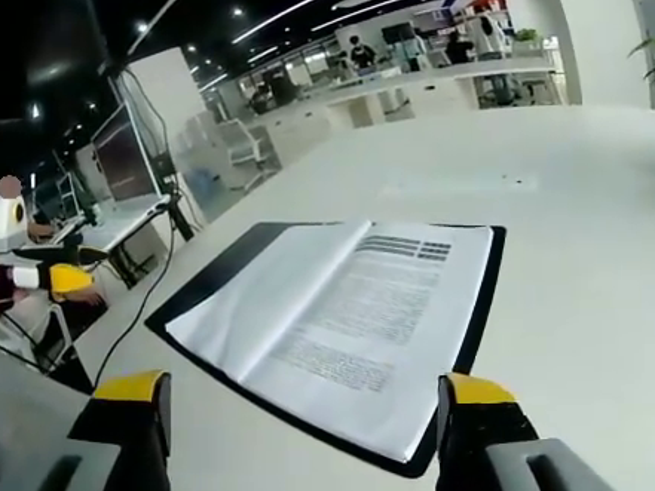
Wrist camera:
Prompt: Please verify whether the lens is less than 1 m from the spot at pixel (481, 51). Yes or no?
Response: No

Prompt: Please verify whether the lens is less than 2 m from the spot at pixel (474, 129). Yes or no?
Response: Yes

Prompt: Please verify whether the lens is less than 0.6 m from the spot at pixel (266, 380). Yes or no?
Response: Yes

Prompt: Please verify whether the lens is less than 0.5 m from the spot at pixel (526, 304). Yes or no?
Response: Yes

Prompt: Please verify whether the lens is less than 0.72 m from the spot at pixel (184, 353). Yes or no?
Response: Yes

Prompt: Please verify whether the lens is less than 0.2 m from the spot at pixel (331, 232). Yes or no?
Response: No

